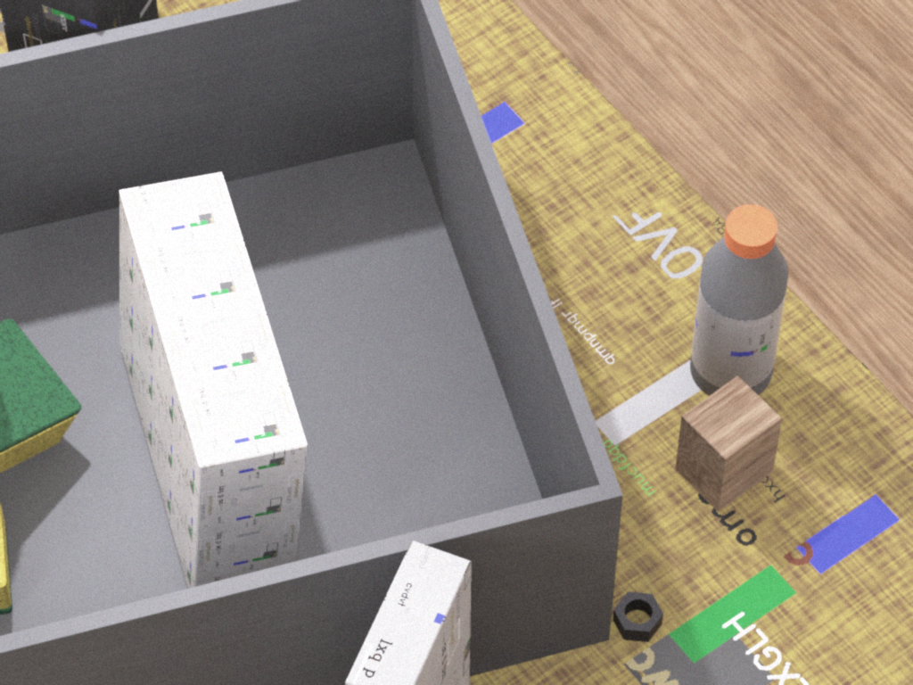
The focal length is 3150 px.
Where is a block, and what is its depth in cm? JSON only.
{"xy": [727, 443], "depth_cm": 188.3}
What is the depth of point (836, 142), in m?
3.112
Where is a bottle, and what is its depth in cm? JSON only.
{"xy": [740, 304], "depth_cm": 188.2}
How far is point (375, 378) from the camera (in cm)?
197.8
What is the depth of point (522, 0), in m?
3.210
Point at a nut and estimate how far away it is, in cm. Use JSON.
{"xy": [641, 605], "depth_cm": 188.5}
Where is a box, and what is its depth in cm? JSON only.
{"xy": [208, 381], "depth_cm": 178.3}
